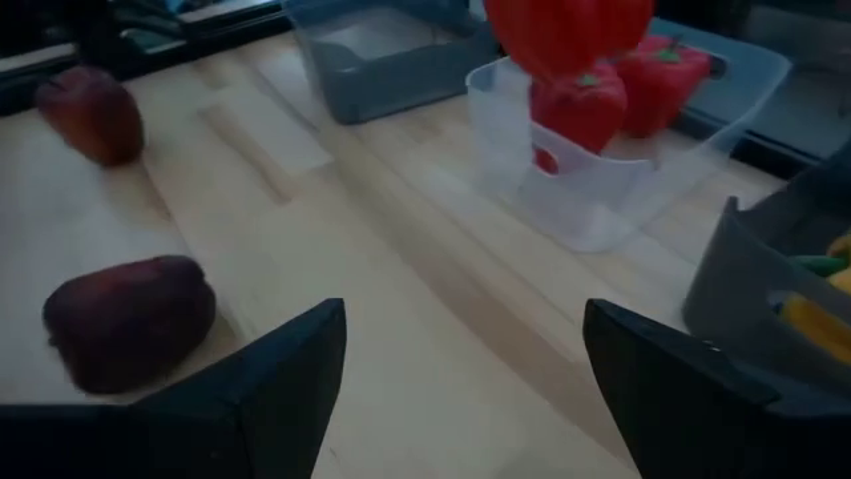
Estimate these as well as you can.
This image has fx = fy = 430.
Q1. How far is the red pepper at (x=662, y=71) displaced sideways from the gripper fingers?
A1. Right by 15.9 cm

Q2. what correction lines the end effector up with the maroon apple at (x=84, y=101)? horizontal and vertical
A2. Left by 28.1 cm and up by 4.1 cm

Q3. How far must the end effector move forward until its tips are level with the red pepper at (x=662, y=71)?
A3. 24.3 cm

